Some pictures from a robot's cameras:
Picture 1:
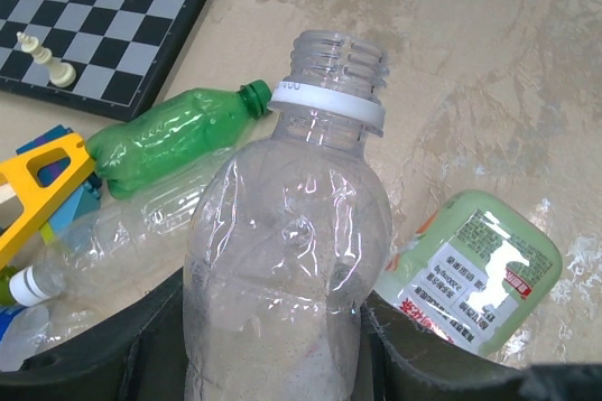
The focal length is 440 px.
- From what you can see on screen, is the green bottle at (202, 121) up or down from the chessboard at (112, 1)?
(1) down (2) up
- 1
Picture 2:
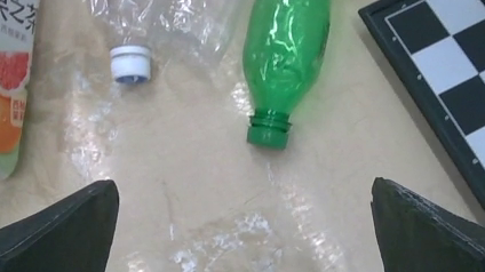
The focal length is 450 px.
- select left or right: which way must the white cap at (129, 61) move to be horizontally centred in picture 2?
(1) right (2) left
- 1
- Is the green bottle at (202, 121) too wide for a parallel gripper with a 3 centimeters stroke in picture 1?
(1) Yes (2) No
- 1
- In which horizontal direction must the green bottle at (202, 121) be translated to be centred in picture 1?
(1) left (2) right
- 2
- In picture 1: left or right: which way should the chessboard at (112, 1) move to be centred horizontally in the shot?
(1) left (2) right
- 2
